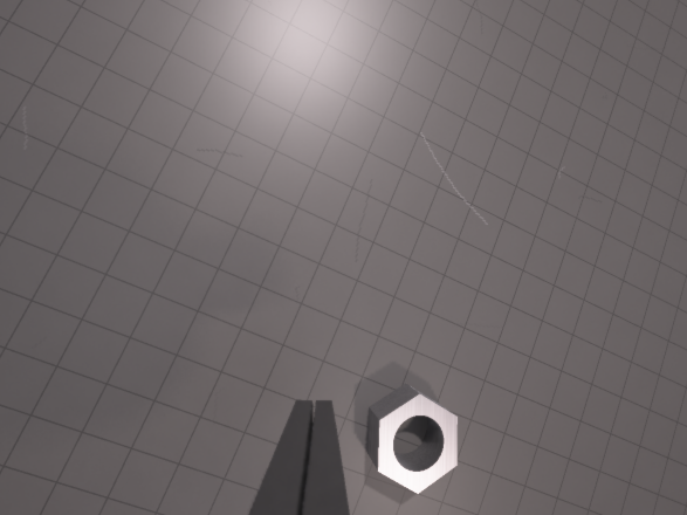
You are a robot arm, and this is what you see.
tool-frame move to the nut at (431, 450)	42 millimetres right, 57 millimetres down, 34 millimetres forward
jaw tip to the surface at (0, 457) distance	118 millimetres
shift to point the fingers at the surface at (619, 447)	137 millimetres right, 83 millimetres down
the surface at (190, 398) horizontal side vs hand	left
